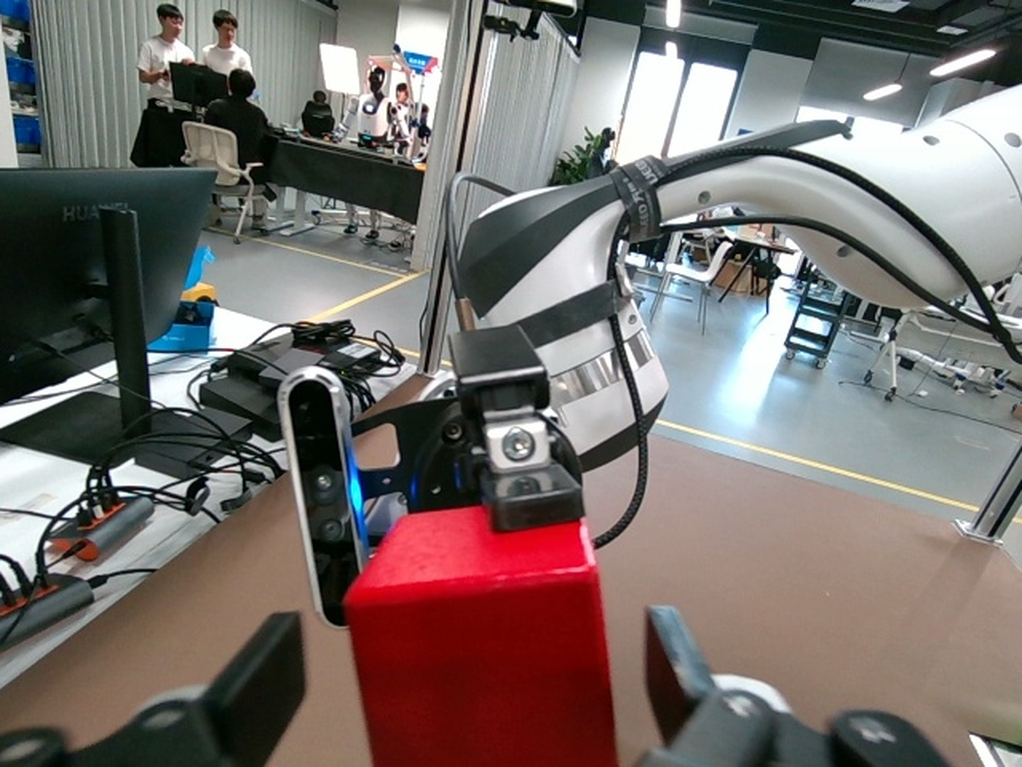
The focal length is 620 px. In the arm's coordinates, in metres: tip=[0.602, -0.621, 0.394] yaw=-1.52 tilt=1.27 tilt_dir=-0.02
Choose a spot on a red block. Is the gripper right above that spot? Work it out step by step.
Red block: pixel (476, 622)
Where the gripper would land: (477, 624)
Gap right in the picture ≈ -0.002 m
Gap up in the picture ≈ -0.019 m
Picture right, in the arm's axes = (cos(yaw), sin(yaw)) = (cos(-1.52), sin(-1.52)) = (0.051, -0.999)
Picture up, in the arm's axes = (-sin(yaw), cos(yaw)) = (0.999, 0.051)
Move = gap right × picture right + gap up × picture up = -0.002 × (0.051, -0.999) + (-0.019) × (0.999, 0.051) = (-0.019, 0.001) m
Goal = tip + move = (0.602, -0.621) + (-0.019, 0.001) = (0.583, -0.620) m
Length of the move = √((-0.019)² + 0.001²) = 0.019 m
Lined up (within 0.02 m)? 0.019 < 0.02, so yes
